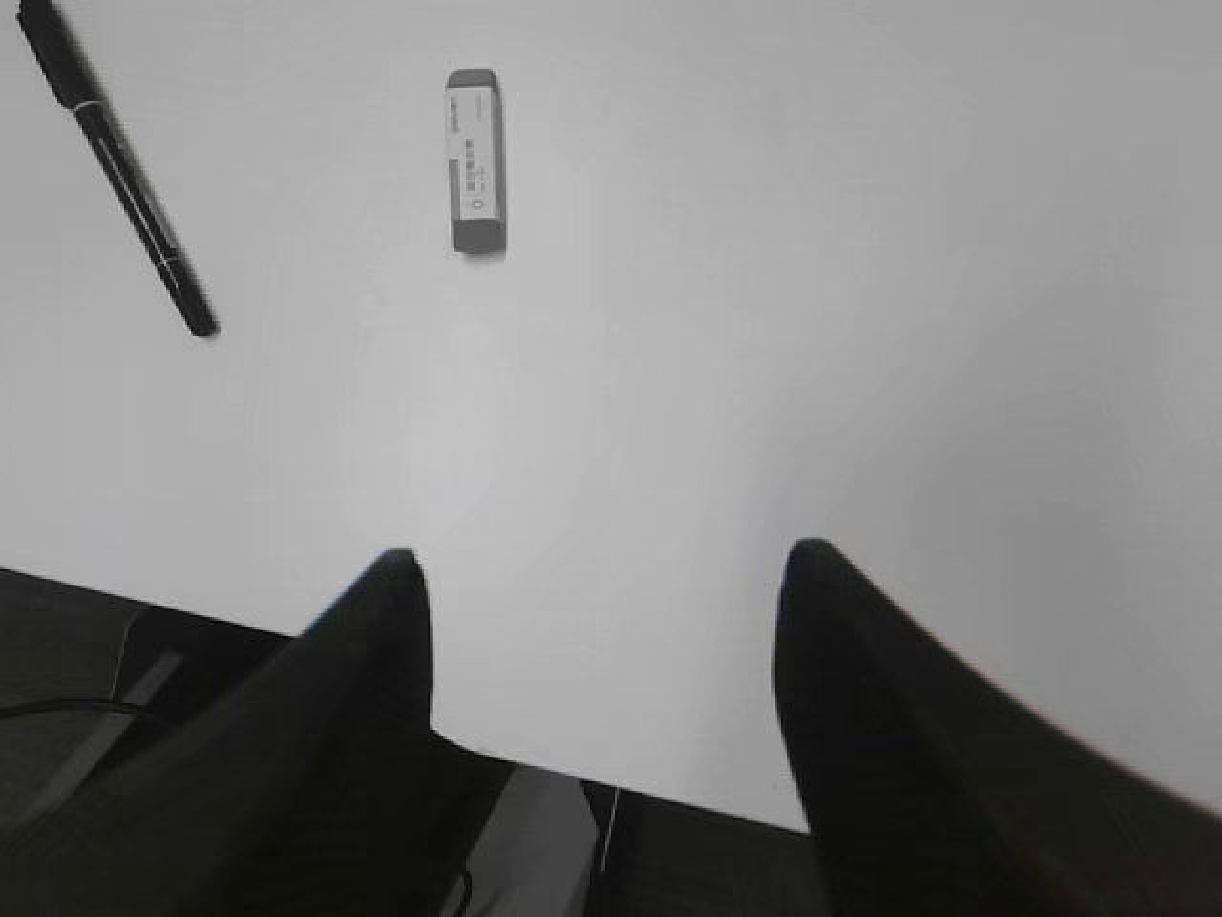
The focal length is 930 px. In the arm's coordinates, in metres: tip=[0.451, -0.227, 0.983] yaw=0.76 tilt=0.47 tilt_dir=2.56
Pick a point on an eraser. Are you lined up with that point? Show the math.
Eraser: at (472, 94)
Where the gripper would land: (662, 515)
Error right in the image ≈ -0.059 m
Error up in the image ≈ 0.138 m
Image right, in the arm's axes = (cos(yaw), sin(yaw)) = (cos(0.76), sin(0.76)) = (0.725, 0.689)
Image up, in the arm's axes = (-sin(yaw), cos(yaw)) = (-0.689, 0.725)
Move = error right × image right + error up × image up = -0.059 × (0.725, 0.689) + 0.138 × (-0.689, 0.725) = (-0.138, 0.059) m
Target = tip + move = (0.451, -0.227) + (-0.138, 0.059) = (0.313, -0.168) m
Length of the move = √((-0.138)² + 0.059²) = 0.150 m
Lined up (within 0.02 m)? 0.150 ≥ 0.02, so no
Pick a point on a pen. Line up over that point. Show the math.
Pen: at (62, 62)
Where the gripper would land: (662, 515)
Error right in the image ≈ -0.201 m
Error up in the image ≈ 0.155 m
Image right, in the arm's axes = (cos(yaw), sin(yaw)) = (cos(0.76), sin(0.76)) = (0.725, 0.689)
Image up, in the arm's axes = (-sin(yaw), cos(yaw)) = (-0.689, 0.725)
Move = error right × image right + error up × image up = -0.201 × (0.725, 0.689) + 0.155 × (-0.689, 0.725) = (-0.253, -0.026) m
Target = tip + move = (0.451, -0.227) + (-0.253, -0.026) = (0.198, -0.253) m
Length of the move = √((-0.253)² + (-0.026)²) = 0.254 m
Lined up before the move (within 0.02 m)? 0.254 ≥ 0.02, so no
